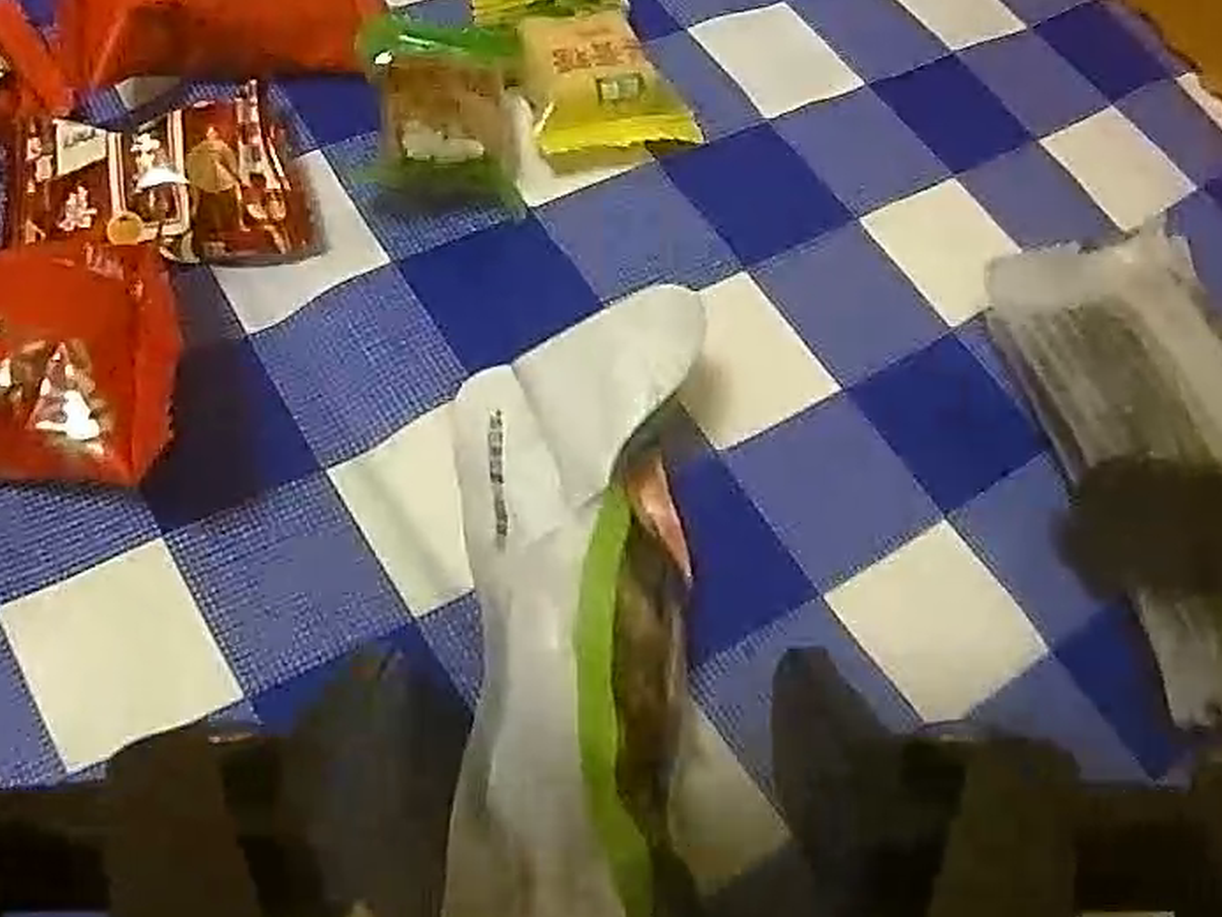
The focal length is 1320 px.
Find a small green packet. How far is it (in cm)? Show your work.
Location: (450, 141)
Opposite edges: (382, 111), (512, 109)
Apparent size = √((512 − 382)² + (111 − 109)²) = 130 px
Actual size ≈ 2.2 cm
Distance = focal length × actual size / apparent size = 1320 × 2.2 / 130 = 22.3 cm
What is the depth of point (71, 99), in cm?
21.4
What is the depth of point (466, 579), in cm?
18.7
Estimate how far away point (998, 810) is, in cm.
8.6
